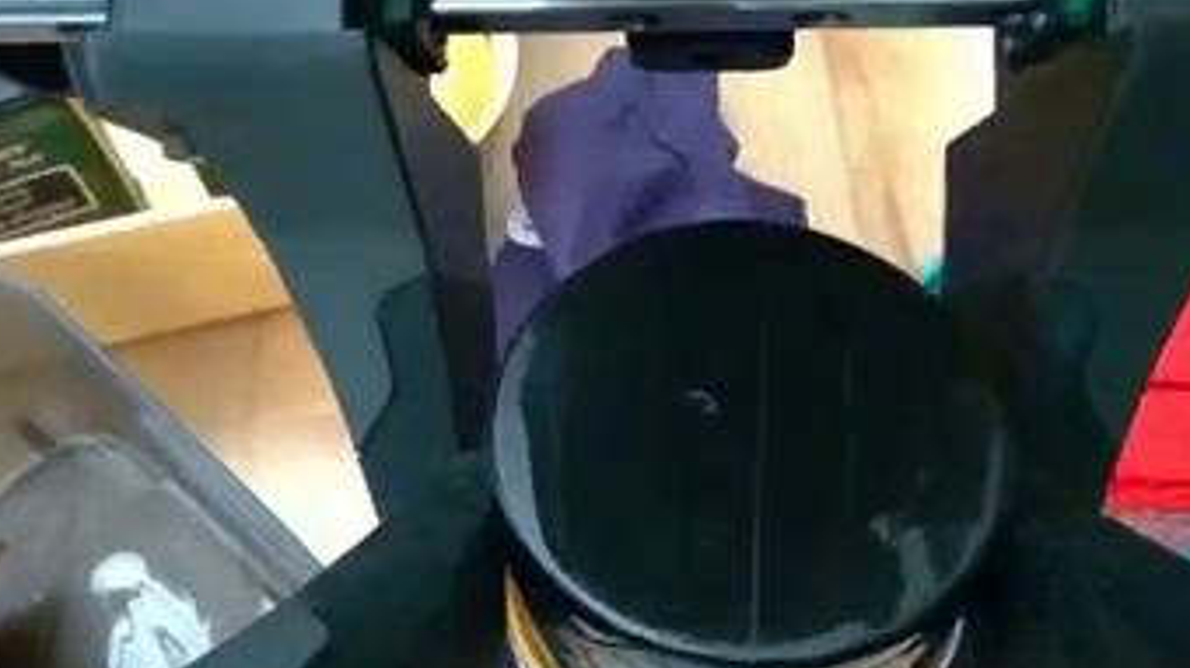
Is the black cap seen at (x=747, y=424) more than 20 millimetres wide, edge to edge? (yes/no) Yes.
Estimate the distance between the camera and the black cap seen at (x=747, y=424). 94 millimetres.
